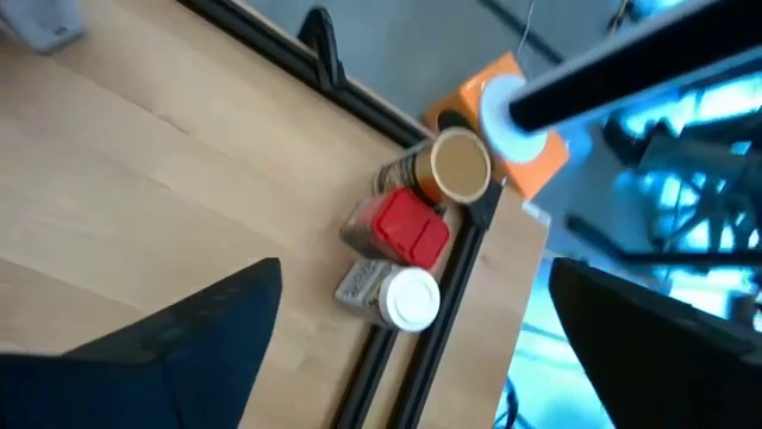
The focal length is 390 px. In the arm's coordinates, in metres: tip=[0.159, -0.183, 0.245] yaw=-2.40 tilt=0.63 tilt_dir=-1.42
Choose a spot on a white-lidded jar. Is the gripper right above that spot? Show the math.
White-lidded jar: at (410, 297)
Spot straight below the gripper: (281, 274)
Offset right in the picture ≈ 0.076 m
Offset up in the picture ≈ -0.015 m
Picture right, in the arm's axes = (cos(yaw), sin(yaw)) = (cos(-2.40), sin(-2.40)) = (-0.737, -0.675)
Picture up, in the arm's axes = (-sin(yaw), cos(yaw)) = (0.675, -0.737)
Move = offset right × picture right + offset up × picture up = 0.076 × (-0.737, -0.675) + (-0.015) × (0.675, -0.737) = (-0.066, -0.040) m
Target = tip + move = (0.159, -0.183) + (-0.066, -0.040) = (0.093, -0.223) m
Distance to move = √((-0.066)² + (-0.040)²) = 0.077 m
Lined up (within 0.02 m)? 0.077 ≥ 0.02, so no
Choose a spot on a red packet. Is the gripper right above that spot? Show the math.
Red packet: at (399, 227)
Spot straight below the gripper: (281, 274)
Offset right in the picture ≈ 0.080 m
Offset up in the picture ≈ 0.038 m
Picture right, in the arm's axes = (cos(yaw), sin(yaw)) = (cos(-2.40), sin(-2.40)) = (-0.737, -0.675)
Picture up, in the arm's axes = (-sin(yaw), cos(yaw)) = (0.675, -0.737)
Move = offset right × picture right + offset up × picture up = 0.080 × (-0.737, -0.675) + 0.038 × (0.675, -0.737) = (-0.033, -0.082) m
Target = tip + move = (0.159, -0.183) + (-0.033, -0.082) = (0.126, -0.265) m
Distance to move = √((-0.033)² + (-0.082)²) = 0.088 m
Lined up (within 0.02 m)? 0.088 ≥ 0.02, so no
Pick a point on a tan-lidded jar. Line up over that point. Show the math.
Tan-lidded jar: at (458, 166)
Spot straight below the gripper: (281, 274)
Offset right in the picture ≈ 0.119 m
Offset up in the picture ≈ 0.086 m
Picture right, in the arm's axes = (cos(yaw), sin(yaw)) = (cos(-2.40), sin(-2.40)) = (-0.737, -0.675)
Picture up, in the arm's axes = (-sin(yaw), cos(yaw)) = (0.675, -0.737)
Move = offset right × picture right + offset up × picture up = 0.119 × (-0.737, -0.675) + 0.086 × (0.675, -0.737) = (-0.030, -0.144) m
Target = tip + move = (0.159, -0.183) + (-0.030, -0.144) = (0.129, -0.327) m
Distance to move = √((-0.030)² + (-0.144)²) = 0.147 m
Lined up to begin with (within 0.02 m)? 0.147 ≥ 0.02, so no
